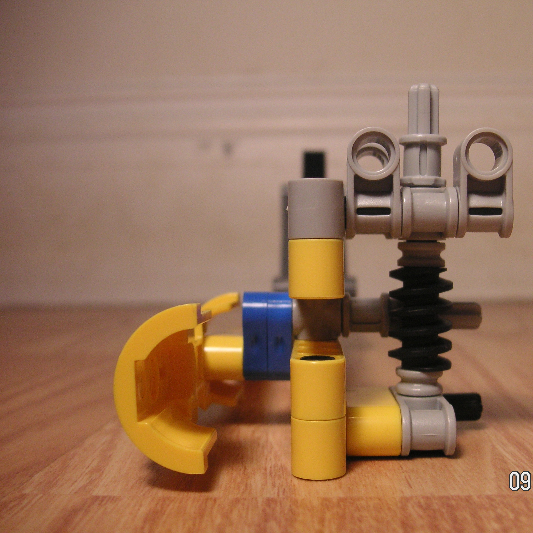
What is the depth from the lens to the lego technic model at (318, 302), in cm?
13.1
